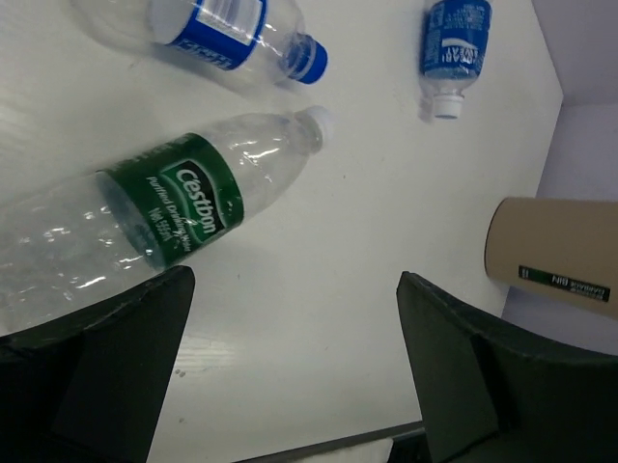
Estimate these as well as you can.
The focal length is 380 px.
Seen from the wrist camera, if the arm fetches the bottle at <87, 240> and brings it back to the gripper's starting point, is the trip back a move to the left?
no

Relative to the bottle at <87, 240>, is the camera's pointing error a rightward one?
yes

